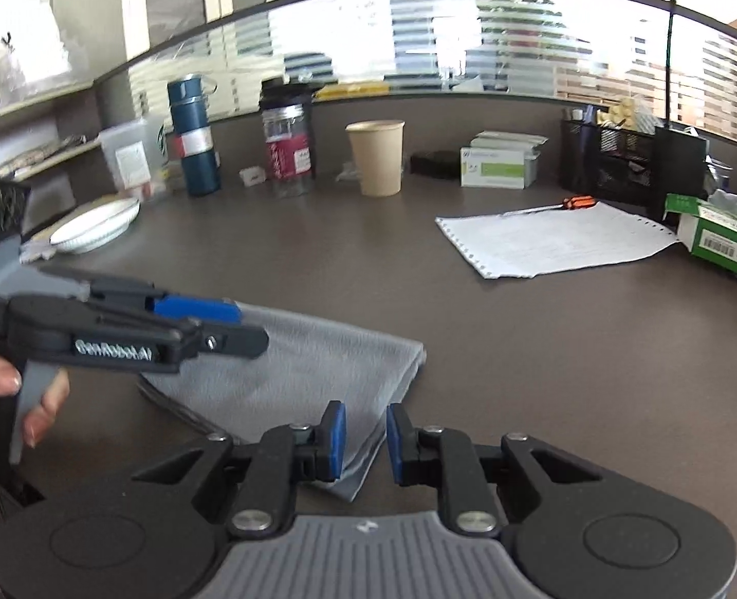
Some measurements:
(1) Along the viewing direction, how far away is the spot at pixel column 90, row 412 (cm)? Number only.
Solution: 19.6
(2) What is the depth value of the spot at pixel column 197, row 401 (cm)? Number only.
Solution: 18.8
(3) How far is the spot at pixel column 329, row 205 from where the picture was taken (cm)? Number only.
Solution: 48.9
